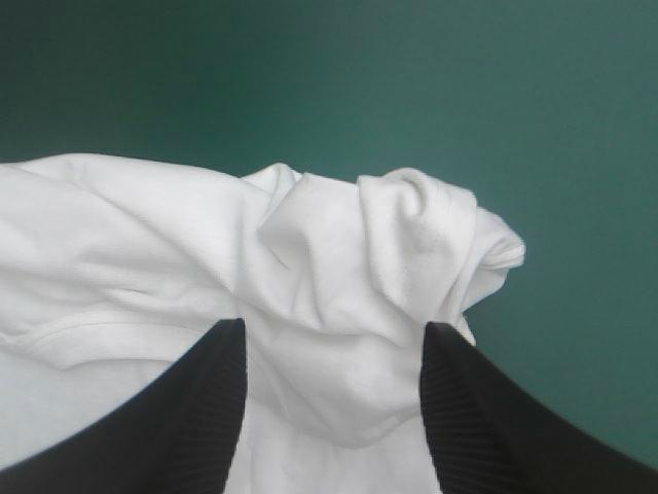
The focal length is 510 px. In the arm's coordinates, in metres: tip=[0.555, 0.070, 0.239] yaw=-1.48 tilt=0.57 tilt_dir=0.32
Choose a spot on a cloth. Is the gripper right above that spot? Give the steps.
Cloth: pixel (126, 254)
Going straight down, the gripper lands at: (369, 337)
Error right in the image ≈ -0.123 m
Error up in the image ≈ 0.039 m
Image right, in the arm's axes = (cos(yaw), sin(yaw)) = (cos(-1.48), sin(-1.48)) = (0.091, -0.996)
Image up, in the arm's axes = (-sin(yaw), cos(yaw)) = (0.996, 0.091)
Move = error right * image right + error up * image up = -0.123 * (0.091, -0.996) + 0.039 * (0.996, 0.091) = (0.028, 0.126) m
Goal = tip + move = (0.555, 0.070) + (0.028, 0.126) = (0.583, 0.196) m
Length of the move = sqrt(0.028^2 + 0.126^2) = 0.129 m
Lined up (within 0.02 m)? 0.129 >= 0.02, so no
